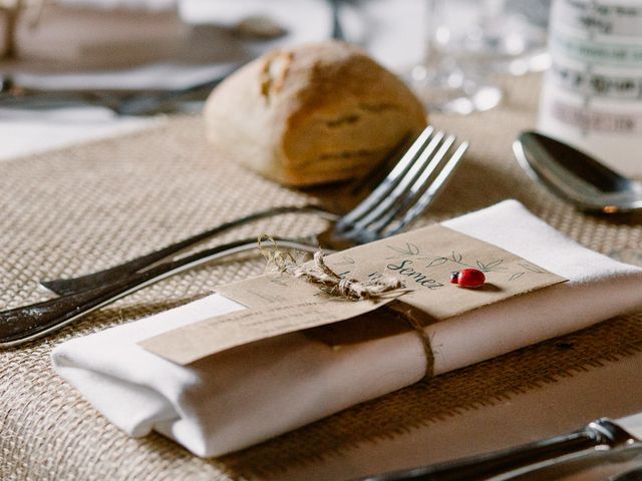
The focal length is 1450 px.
Operator: How far away from the viewer does the brown paper tag at pixel (362, 265) sit?
Robot: ~16.8 in
Operator: What's the distance to the crusty bread at pixel (311, 113) from the camera position?
Robot: ~22.5 in
Operator: From this vantage point, how far off is the fork tine at pixel (386, 181)?
Robot: ~21.9 in
Operator: For this image, determine the depth of point (545, 324).
Robot: ~16.7 in
Operator: Which one is closer up, point (606, 352) or point (155, 150)?
Robot: point (606, 352)
Operator: Does point (358, 255) fall at a range of less than 7 in from the camera? Answer yes or no.
Robot: no
